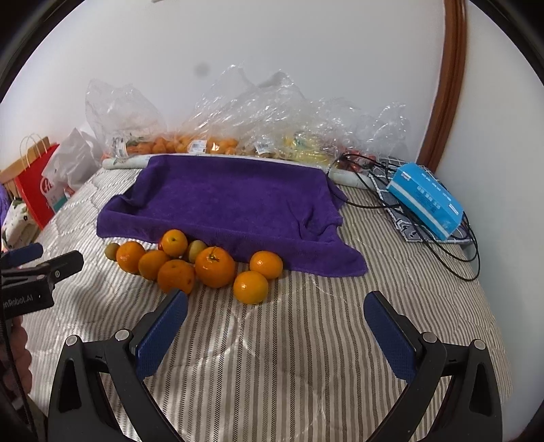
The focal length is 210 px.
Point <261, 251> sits 231 mm from the camera.
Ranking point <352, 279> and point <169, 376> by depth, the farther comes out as point <352, 279>.
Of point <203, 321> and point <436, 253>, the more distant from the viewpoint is point <436, 253>.
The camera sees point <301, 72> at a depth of 404 mm.
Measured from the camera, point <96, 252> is 226 mm away.
